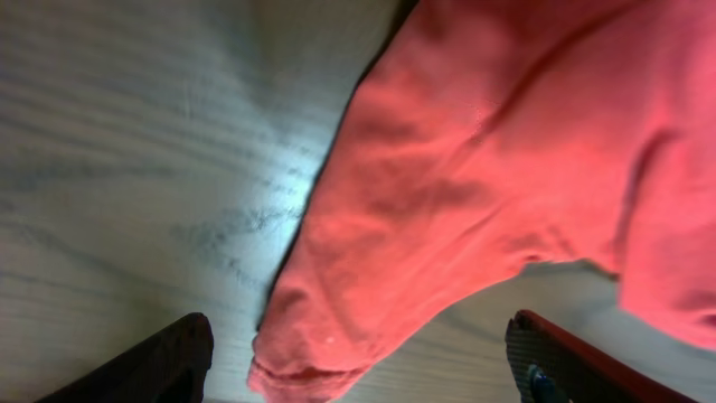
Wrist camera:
Input: Where does the red fabric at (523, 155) sit laterally compared with the fingertips (centimeters)?
Output: 6.8 right
Input: Along the approach direction, how far must the gripper still advance to reach the red fabric (centimeters)? Digits only.
Output: 7.3
Input: up/down in my cam frame to face the red fabric
Output: up
